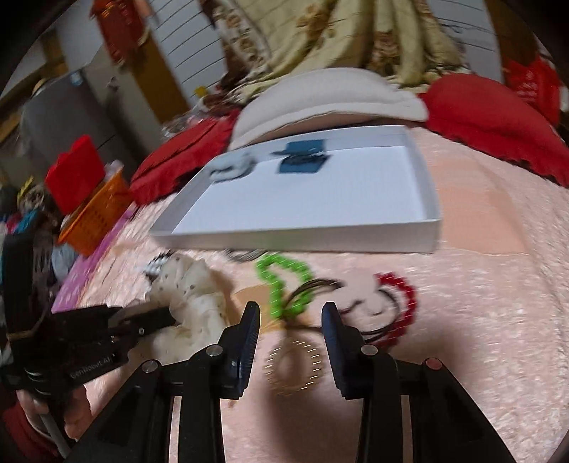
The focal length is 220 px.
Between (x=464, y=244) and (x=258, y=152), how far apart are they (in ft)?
1.09

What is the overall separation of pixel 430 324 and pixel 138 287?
0.34m

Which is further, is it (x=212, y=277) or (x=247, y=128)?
(x=247, y=128)

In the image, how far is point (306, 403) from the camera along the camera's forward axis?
11.5cm

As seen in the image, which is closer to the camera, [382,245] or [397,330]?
[397,330]

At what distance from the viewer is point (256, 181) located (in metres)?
0.31

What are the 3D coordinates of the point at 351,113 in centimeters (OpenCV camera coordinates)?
(10.4, -22.2, 28.7)

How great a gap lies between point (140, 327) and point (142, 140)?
1886 millimetres

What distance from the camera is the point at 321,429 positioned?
0.329 ft

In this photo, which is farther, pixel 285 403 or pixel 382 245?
pixel 382 245

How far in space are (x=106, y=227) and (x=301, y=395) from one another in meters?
0.71

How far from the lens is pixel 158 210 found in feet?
1.32

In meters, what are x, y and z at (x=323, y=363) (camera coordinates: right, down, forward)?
(0.024, 0.072, 0.129)

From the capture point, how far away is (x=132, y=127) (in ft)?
4.06

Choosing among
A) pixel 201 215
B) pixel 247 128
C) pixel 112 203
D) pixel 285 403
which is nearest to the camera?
pixel 285 403

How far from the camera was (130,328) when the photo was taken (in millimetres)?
125

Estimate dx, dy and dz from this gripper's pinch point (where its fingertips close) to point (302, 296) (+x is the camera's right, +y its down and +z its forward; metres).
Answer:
(0.011, -0.004, 0.034)

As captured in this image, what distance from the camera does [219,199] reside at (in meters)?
0.32

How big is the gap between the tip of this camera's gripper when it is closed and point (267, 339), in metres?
0.04

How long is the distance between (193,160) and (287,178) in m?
0.23

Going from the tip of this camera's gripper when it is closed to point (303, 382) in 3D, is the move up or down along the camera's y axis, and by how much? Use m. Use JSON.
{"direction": "down", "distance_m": 0.048}

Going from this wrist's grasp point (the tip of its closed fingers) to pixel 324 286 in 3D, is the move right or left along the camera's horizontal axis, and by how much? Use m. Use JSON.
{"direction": "right", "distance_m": 0.029}

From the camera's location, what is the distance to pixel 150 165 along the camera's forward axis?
41.5cm

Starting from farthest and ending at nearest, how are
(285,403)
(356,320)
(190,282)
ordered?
(190,282) > (356,320) > (285,403)

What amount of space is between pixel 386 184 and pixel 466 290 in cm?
14.4

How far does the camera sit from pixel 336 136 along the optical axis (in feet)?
0.94

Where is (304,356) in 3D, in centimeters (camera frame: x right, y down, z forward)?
(1.2, 7.0, 13.7)
